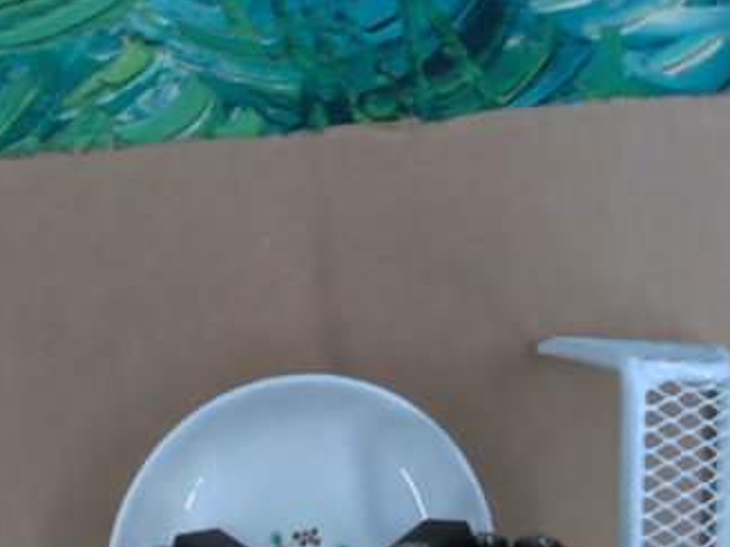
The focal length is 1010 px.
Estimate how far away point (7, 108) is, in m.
0.280
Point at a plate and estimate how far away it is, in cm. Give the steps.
Pixel: (311, 467)
Endpoints: (134, 478), (468, 463)
Apparent span = √((468 − 134)² + (478 − 463)²) = 334 px
Physical span ≈ 8.4 cm
Depth = focal length × physical span / apparent span = 1010 × 8.4 / 334 = 25.4 cm
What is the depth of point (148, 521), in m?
0.254
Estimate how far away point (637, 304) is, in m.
0.299
